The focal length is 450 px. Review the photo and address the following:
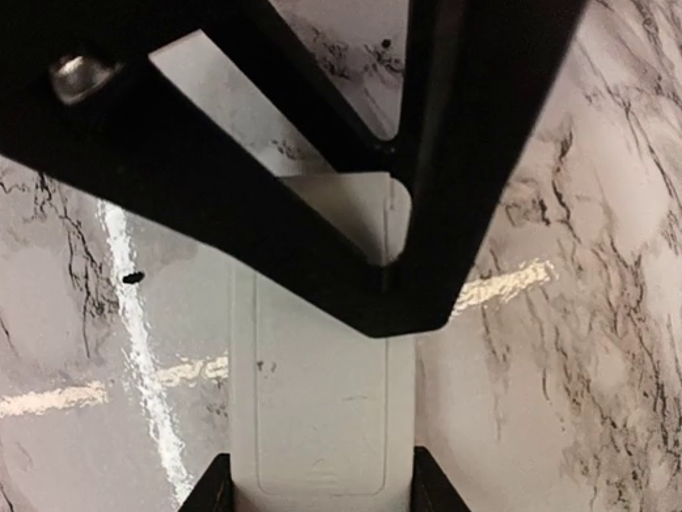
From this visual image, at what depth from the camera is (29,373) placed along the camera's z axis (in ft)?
0.323

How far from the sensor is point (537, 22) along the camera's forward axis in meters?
0.028

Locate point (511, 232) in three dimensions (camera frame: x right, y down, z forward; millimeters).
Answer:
(43, -6, 108)

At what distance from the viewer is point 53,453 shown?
0.096 m

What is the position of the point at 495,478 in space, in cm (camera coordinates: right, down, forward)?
(3.9, 5.5, 9.9)

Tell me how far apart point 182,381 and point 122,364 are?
0.64 inches

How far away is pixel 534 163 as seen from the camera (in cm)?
11.1

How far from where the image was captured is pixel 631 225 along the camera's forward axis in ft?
0.360

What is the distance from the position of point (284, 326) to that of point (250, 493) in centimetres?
3.4

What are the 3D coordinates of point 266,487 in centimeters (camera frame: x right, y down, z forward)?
(-1.4, 4.4, 7.8)

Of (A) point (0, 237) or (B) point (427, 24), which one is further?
(A) point (0, 237)

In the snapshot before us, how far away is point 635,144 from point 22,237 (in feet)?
0.589

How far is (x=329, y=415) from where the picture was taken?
0.262ft

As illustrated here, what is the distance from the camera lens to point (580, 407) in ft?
0.336

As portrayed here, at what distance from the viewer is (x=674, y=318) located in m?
0.107

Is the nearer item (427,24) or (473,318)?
(427,24)

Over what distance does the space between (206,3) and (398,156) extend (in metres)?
0.072

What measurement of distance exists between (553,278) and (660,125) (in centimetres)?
6.7

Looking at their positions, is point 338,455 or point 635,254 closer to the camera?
point 338,455

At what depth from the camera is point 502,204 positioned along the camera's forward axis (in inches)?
4.28

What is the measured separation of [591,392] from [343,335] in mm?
72
